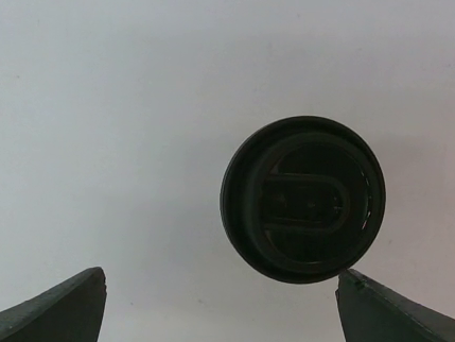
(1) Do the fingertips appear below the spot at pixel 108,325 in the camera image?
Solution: No.
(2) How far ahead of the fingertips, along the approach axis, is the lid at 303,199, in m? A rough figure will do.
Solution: 0.06 m.
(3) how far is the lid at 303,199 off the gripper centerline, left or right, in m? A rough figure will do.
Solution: Right by 0.04 m.
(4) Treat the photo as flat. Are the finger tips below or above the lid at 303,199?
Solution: Below.
